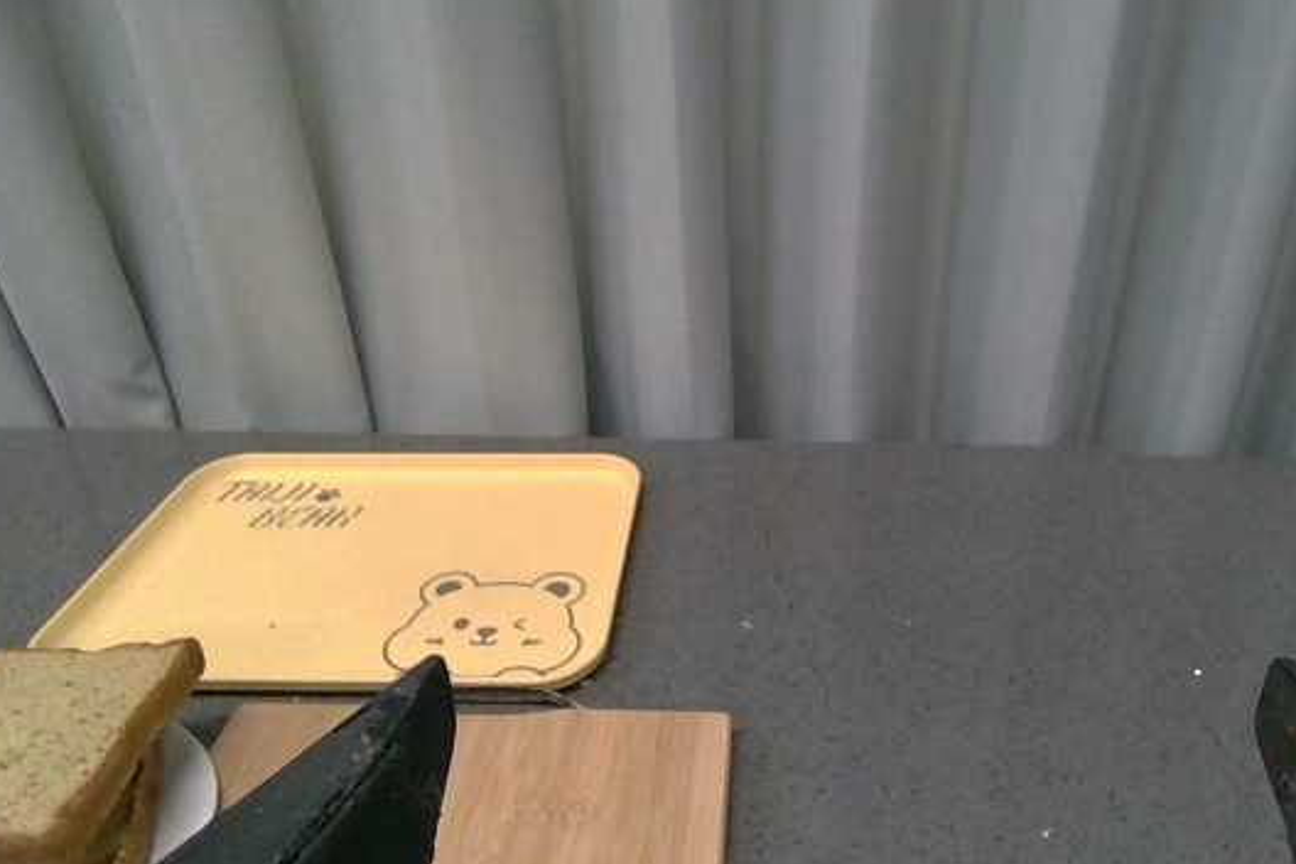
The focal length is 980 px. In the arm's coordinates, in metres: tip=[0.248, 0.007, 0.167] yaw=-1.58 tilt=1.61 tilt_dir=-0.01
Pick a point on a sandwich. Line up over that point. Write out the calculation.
Sandwich: at (55, 759)
Where the gripper would land: below the image
Error right in the image ≈ -0.273 m
Error up in the image ≈ 0.185 m
Image right, in the arm's axes = (cos(yaw), sin(yaw)) = (cos(-1.58), sin(-1.58)) = (-0.009, -1.000)
Image up, in the arm's axes = (-sin(yaw), cos(yaw)) = (1.000, -0.009)
Move = error right × image right + error up × image up = -0.273 × (-0.009, -1.000) + 0.185 × (1.000, -0.009) = (0.187, 0.271) m
Goal = tip + move = (0.248, 0.007) + (0.187, 0.271) = (0.435, 0.278) m
Distance to move = √(0.187² + 0.271²) = 0.329 m
Lined up to begin with (within 0.02 m)? 0.329 ≥ 0.02, so no
